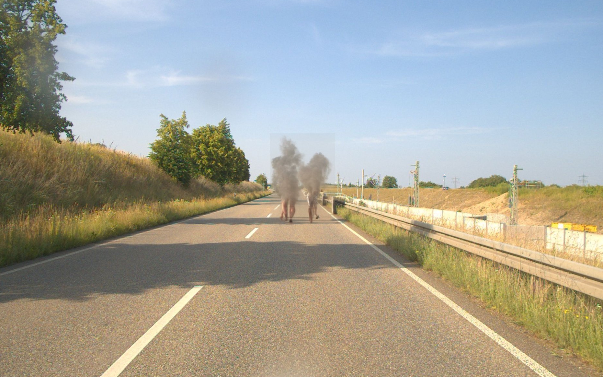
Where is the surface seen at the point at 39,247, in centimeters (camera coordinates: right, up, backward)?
(-569, -123, -1145)

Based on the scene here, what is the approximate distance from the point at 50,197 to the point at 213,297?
15835 mm

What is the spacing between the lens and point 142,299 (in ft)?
23.7

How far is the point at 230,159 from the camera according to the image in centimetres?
7459

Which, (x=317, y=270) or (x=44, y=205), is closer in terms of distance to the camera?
(x=317, y=270)

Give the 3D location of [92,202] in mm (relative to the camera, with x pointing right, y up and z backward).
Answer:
(-9417, -591, -23689)

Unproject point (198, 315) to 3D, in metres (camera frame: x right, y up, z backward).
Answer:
(-1.23, -1.44, -6.25)

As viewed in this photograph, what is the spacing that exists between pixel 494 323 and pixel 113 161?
31.3 m

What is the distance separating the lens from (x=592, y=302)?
601 centimetres

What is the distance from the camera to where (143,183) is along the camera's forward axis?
34584 mm

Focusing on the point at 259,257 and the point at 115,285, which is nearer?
the point at 115,285

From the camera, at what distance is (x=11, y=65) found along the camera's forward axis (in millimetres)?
19696

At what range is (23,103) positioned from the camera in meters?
19.2

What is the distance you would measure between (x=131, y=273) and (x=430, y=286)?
518 centimetres

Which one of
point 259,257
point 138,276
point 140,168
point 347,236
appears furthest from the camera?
point 140,168

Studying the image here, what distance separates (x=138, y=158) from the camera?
43.0 meters

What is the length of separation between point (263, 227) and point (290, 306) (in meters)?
14.3

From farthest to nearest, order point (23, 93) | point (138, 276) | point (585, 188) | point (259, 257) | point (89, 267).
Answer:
point (585, 188), point (23, 93), point (259, 257), point (89, 267), point (138, 276)

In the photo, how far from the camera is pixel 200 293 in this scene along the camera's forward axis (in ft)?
25.0

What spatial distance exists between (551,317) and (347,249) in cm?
808

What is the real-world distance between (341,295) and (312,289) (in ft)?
2.08

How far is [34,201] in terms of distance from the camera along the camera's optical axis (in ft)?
62.1
